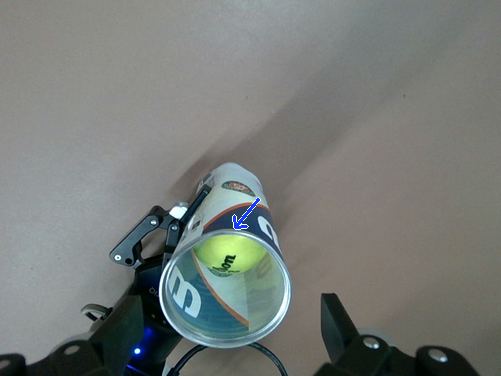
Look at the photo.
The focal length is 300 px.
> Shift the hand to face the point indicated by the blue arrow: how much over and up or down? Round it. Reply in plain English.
0.00 meters to the right and 0.03 meters up, then it's aligned.
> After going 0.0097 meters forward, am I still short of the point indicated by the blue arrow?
Yep.
